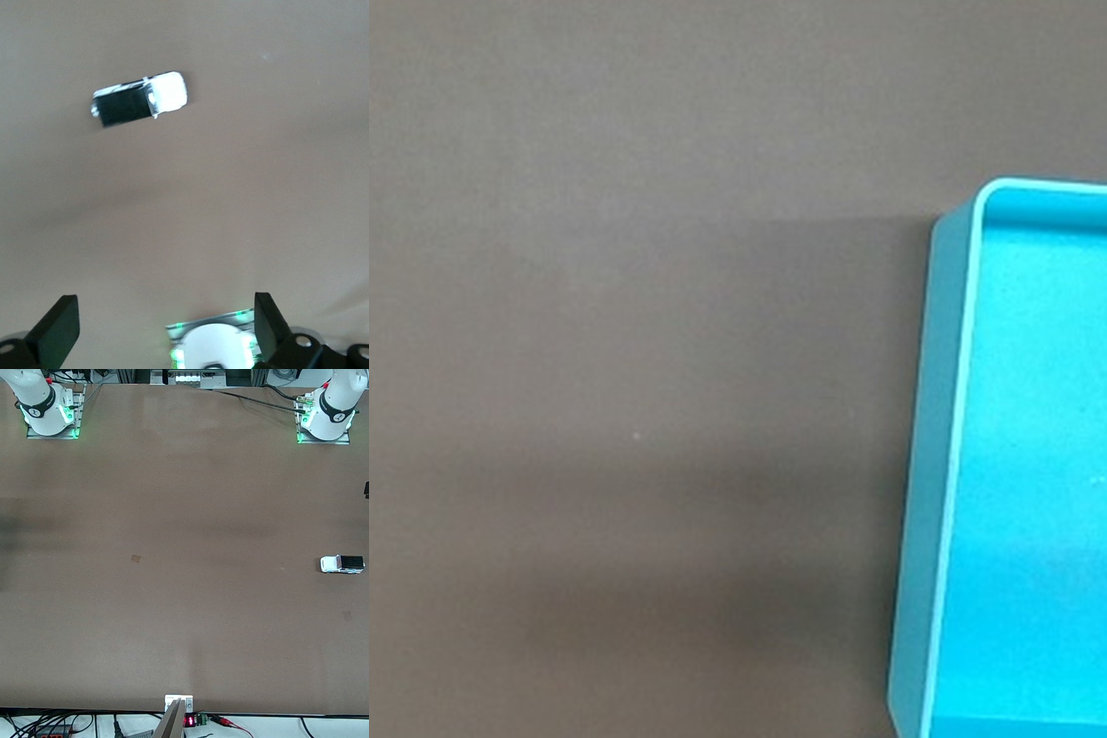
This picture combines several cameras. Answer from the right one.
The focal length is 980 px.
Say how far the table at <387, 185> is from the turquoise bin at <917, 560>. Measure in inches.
Around 14.2 inches, point to point.
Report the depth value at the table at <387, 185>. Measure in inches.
It's about 21.2 inches away.
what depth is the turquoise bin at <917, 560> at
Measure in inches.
Roughly 21.1 inches from the viewpoint.
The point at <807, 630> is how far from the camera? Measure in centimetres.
I'd say 58.0 centimetres.
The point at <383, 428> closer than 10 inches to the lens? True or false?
False.
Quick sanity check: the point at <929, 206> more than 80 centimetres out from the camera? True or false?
False.
